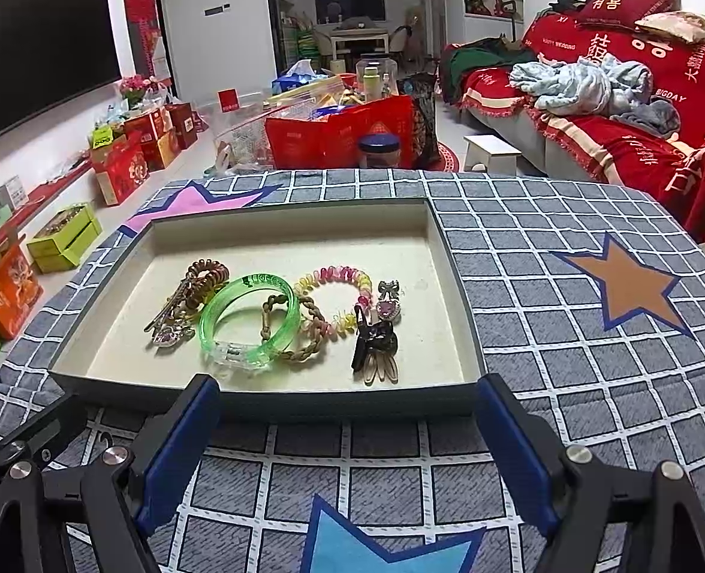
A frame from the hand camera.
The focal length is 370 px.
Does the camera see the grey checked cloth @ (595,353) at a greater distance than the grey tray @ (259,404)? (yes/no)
yes

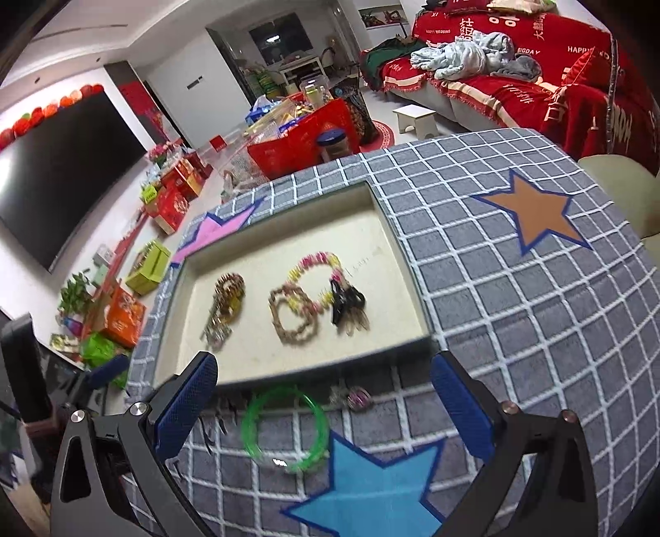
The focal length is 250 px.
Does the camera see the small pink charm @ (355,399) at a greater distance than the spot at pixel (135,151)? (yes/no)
no

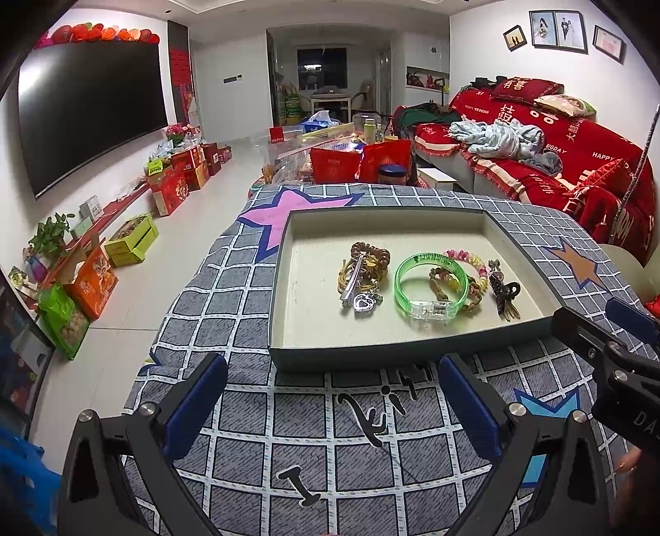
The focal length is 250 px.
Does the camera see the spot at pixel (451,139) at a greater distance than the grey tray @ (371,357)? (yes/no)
yes

